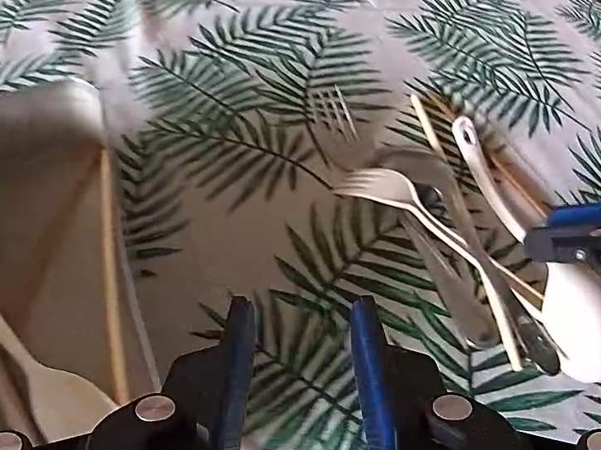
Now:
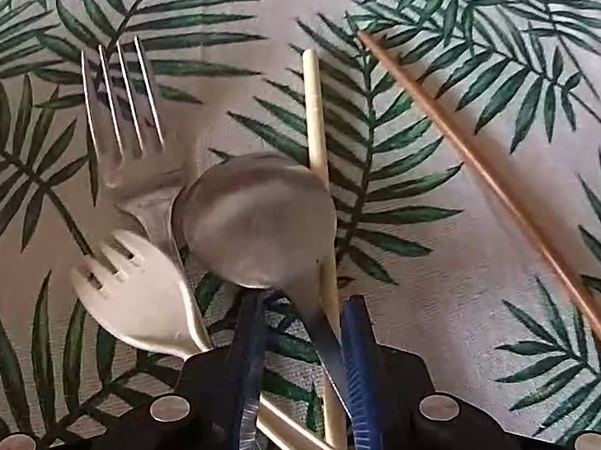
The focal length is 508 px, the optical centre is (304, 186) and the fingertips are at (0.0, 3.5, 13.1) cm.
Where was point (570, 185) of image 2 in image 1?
[564, 152]
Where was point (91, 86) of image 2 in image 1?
[303, 115]
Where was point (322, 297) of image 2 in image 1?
[454, 199]
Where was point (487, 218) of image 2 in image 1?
[526, 168]
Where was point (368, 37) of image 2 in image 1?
[443, 88]
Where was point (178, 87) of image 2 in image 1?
[355, 115]
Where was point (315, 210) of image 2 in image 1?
[440, 164]
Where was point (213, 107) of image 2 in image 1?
[377, 123]
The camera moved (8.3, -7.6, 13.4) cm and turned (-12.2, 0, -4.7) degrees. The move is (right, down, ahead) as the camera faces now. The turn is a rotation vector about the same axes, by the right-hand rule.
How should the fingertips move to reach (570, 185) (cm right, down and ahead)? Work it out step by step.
Match in image 1: (564, 152)
Lens distortion: large, but it mostly cancels out here
Without the rotation = (564, 152) rotated by (12.2, 0, 4.7) degrees = (579, 63)
Shift in y = 63 - 185 = -122 px
Pixels from centre = 63 - 186 = -123 px
Depth = (focal length * move down - pixels from centre * move ahead) / shift = (508 * (-7.6) - (-123) * 13.4) / (-122) = (-3860.8 - (-1648.2)) / (-122) = -2212.6 / (-122) = 18.1 cm
Right of the camera ≈ 10.5 cm
Down from the camera ≈ 0.0 cm
Offset = (right, down, depth) - fingertips = (10.5, 0.0, 18.1) - (0.0, 3.5, 13.1) = (10.5, -3.5, 5.0) cm
Would the fingertips close on that exact spot? no
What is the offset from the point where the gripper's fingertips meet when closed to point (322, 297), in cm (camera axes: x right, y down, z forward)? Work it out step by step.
Match in image 1: (454, 199)
Lens distortion: small
Without the rotation = (454, 199) rotated by (12.2, 0, 4.7) degrees = (459, 102)
Shift in y = 102 - 297 = -195 px
Pixels from centre = 102 - 186 = -84 px
Depth = (focal length * move down - pixels from centre * move ahead) / shift = (508 * (-7.6) - (-84) * 13.4) / (-195) = (-3860.8 - (-1125.6)) / (-195) = -2735.2 / (-195) = 14.0 cm
Right of the camera = (x - centre x) * depth / focal length = (322 - 304) * 14.0 / 508 = 0.5 cm
Down from the camera = (y - centre y) * depth / focal length = (297 - 186) * 14.0 / 508 = 3.1 cm
Offset = (right, down, depth) - fingertips = (0.5, 3.1, 14.0) - (0.0, 3.5, 13.1) = (0.5, -0.4, 0.9) cm
Would the fingertips close on that exact spot? maybe
